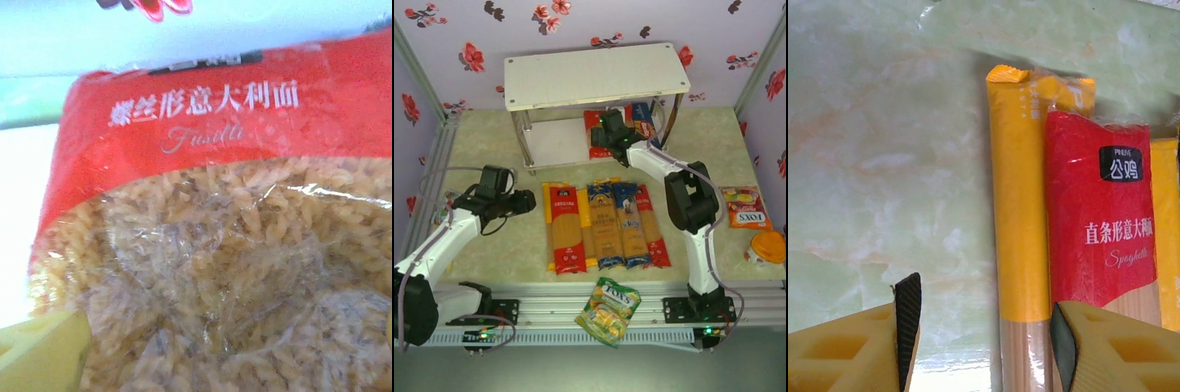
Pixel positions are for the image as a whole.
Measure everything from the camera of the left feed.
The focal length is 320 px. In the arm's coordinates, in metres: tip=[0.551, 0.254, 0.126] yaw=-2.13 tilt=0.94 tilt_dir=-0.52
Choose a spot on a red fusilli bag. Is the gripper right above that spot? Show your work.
Red fusilli bag: at (237, 163)
Spot straight below the gripper: (240, 327)
Offset right in the picture ≈ 0.003 m
Offset up in the picture ≈ 0.052 m
Picture right, in the arm's axes = (cos(yaw), sin(yaw)) = (cos(-2.13), sin(-2.13)) = (-0.531, -0.848)
Picture up, in the arm's axes = (-sin(yaw), cos(yaw)) = (0.848, -0.531)
Move = offset right × picture right + offset up × picture up = 0.003 × (-0.531, -0.848) + 0.052 × (0.848, -0.531) = (0.043, -0.030) m
Goal = tip + move = (0.551, 0.254) + (0.043, -0.030) = (0.594, 0.224) m
Distance to move = √(0.043² + (-0.030)²) = 0.052 m
Lined up (within 0.02 m)? 0.052 ≥ 0.02, so no
